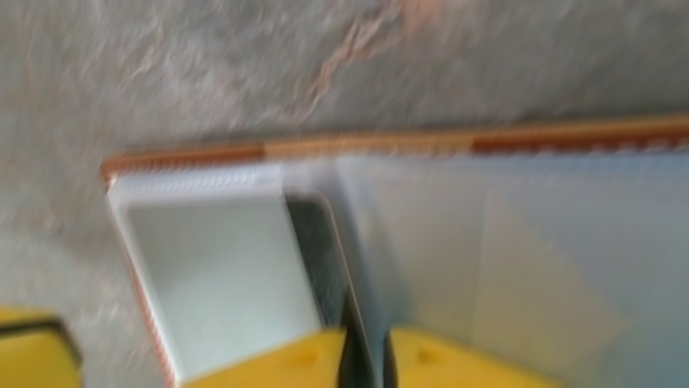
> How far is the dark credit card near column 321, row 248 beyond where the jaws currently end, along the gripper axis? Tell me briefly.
0.6 cm in the pointing direction.
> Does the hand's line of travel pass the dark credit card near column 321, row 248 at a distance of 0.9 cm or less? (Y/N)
N
